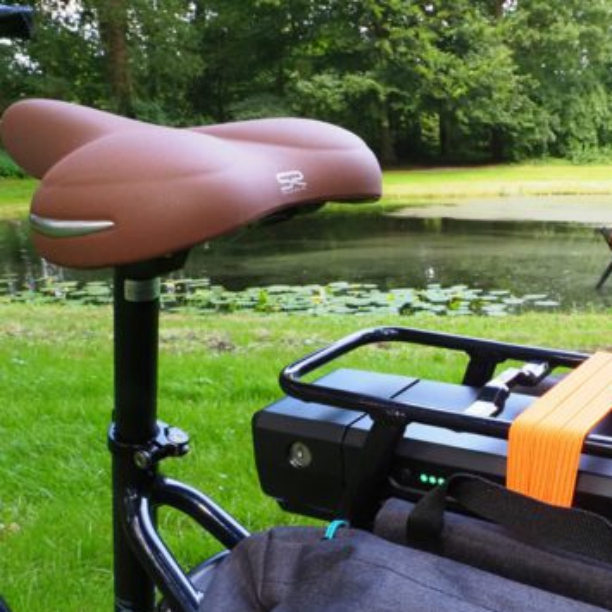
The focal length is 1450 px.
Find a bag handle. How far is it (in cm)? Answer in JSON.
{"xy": [555, 537], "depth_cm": 78.2}
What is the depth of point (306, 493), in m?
0.955
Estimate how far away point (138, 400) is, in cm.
93.9
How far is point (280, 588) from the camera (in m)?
0.831
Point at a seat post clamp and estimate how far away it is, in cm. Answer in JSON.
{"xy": [152, 447], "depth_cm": 95.7}
